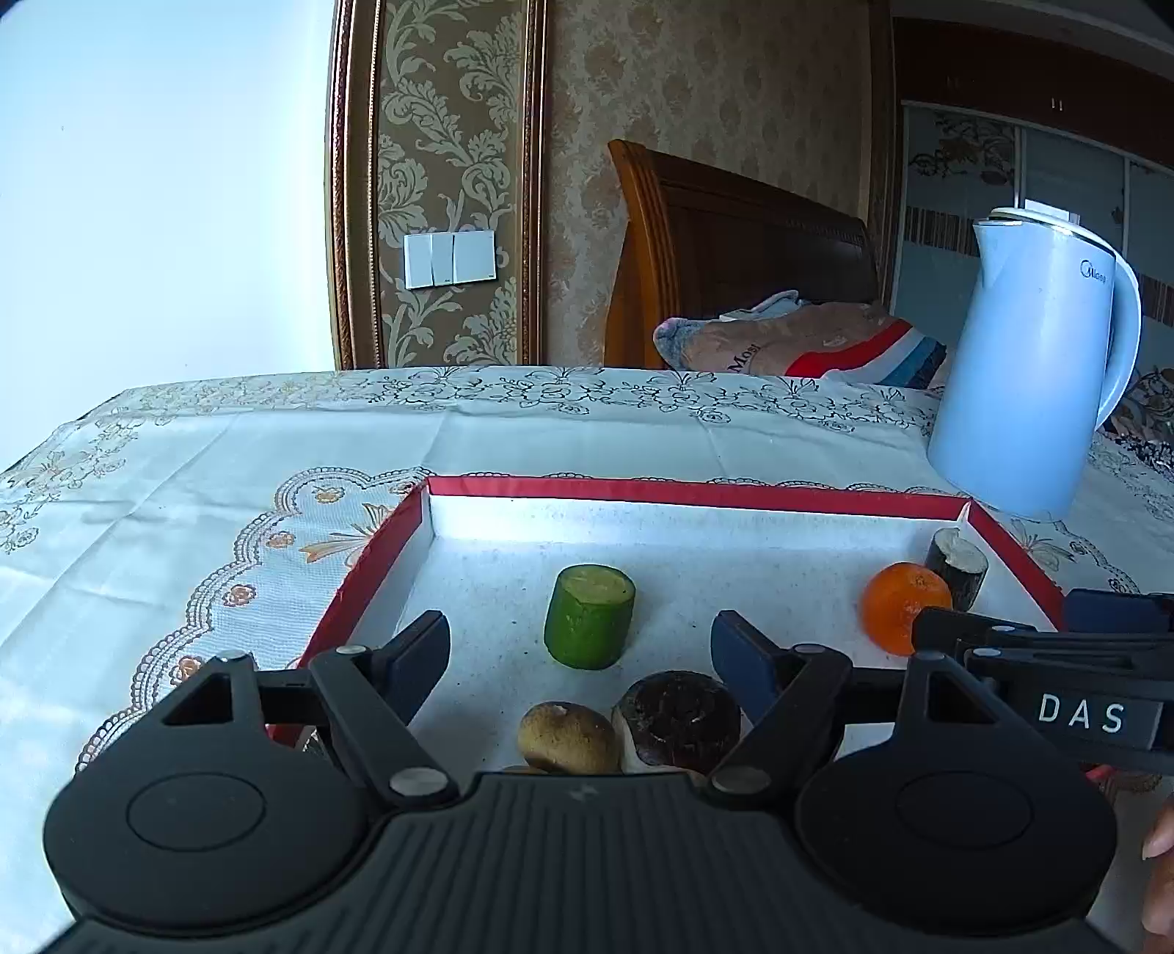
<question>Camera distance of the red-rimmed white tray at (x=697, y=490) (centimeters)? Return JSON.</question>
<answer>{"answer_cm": 27}</answer>
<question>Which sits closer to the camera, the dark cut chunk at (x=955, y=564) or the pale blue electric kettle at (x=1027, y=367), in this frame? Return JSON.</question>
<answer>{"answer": "dark cut chunk"}</answer>
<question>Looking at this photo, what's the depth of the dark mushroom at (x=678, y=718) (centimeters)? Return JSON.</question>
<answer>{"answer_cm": 16}</answer>
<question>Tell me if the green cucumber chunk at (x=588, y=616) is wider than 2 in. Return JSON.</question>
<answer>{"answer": false}</answer>
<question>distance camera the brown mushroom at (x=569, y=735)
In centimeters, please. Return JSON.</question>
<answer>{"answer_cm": 15}</answer>
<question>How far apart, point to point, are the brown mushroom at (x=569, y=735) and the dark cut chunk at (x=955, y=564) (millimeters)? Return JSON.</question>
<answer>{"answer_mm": 196}</answer>
